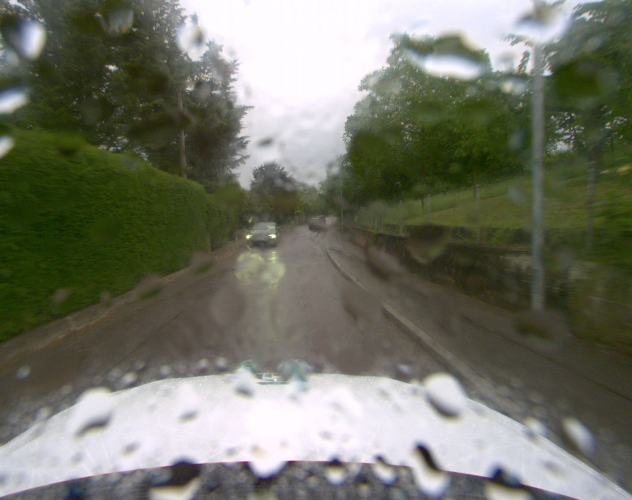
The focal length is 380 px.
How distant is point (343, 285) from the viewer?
9.89 m

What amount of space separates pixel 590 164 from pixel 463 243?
132 inches

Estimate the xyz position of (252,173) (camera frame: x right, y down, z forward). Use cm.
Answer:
(-777, -897, 4441)

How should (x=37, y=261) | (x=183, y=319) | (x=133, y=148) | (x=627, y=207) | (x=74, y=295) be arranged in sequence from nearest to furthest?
(x=627, y=207) → (x=37, y=261) → (x=74, y=295) → (x=183, y=319) → (x=133, y=148)

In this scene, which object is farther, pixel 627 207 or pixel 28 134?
pixel 28 134

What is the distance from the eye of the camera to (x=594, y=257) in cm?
485

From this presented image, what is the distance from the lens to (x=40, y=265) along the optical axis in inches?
179

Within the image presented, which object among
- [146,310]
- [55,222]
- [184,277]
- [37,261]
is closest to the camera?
[37,261]

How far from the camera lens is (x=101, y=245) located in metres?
6.09

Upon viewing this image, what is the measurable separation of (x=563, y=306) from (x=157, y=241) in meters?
7.70

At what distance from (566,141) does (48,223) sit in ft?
44.9

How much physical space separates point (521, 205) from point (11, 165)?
1072 cm

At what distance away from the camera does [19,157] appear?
13.1 ft

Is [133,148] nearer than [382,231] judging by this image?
No

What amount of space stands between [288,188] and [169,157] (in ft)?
88.7

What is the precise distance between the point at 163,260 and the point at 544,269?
7.72 m

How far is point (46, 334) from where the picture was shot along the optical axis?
4.71 metres

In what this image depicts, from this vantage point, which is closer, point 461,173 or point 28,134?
point 28,134

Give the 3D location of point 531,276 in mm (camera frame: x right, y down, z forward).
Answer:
(2785, 323, 5541)

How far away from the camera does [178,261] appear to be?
1041 centimetres

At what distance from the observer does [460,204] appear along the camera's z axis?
1588 centimetres

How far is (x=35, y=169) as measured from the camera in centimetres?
428

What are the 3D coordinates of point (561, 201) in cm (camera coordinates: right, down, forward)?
(528, -108, 917)
